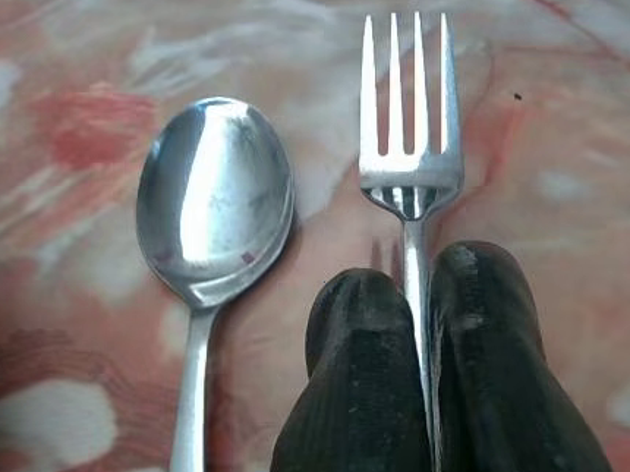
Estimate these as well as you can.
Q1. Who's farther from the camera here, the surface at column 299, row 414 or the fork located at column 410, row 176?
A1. The fork located at column 410, row 176

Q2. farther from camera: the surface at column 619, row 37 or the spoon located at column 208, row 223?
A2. The surface at column 619, row 37

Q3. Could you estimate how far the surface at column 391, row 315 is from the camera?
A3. About 0.082 m

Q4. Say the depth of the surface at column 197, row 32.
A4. About 0.237 m

